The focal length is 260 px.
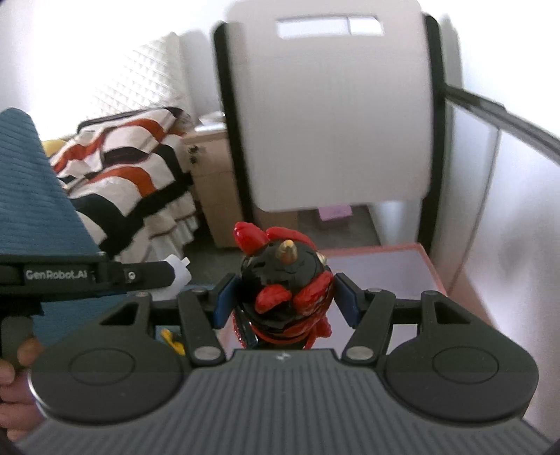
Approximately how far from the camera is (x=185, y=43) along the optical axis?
1.02 m

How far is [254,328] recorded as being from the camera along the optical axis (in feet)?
0.39

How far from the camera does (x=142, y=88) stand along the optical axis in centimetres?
104.7

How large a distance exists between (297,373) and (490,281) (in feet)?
1.19

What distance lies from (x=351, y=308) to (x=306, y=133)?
0.31 m

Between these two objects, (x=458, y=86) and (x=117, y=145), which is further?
(x=117, y=145)

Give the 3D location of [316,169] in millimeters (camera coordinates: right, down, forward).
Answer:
(48, -75, 391)

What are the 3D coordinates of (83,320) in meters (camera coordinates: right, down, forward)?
(-0.446, 0.224, 0.413)

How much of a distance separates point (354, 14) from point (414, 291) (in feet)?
1.52

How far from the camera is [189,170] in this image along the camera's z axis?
1.09 meters

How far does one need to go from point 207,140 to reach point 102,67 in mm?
903

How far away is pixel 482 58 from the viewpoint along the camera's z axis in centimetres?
22.4

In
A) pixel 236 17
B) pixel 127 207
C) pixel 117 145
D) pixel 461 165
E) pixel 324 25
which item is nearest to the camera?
pixel 236 17

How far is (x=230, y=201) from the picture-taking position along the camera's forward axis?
3.481 ft

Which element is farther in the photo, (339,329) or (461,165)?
(339,329)

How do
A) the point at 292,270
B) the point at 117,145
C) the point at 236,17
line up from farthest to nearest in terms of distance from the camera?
the point at 117,145 → the point at 236,17 → the point at 292,270

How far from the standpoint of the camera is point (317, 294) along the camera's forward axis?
10.8cm

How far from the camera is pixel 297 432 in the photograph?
3.4cm

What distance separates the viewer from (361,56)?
0.30m

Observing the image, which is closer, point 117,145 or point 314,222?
point 117,145

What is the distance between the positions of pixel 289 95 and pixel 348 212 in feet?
3.02

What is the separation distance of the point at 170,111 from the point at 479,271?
1280 millimetres

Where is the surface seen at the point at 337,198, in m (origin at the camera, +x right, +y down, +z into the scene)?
(0.084, -0.032, 0.414)
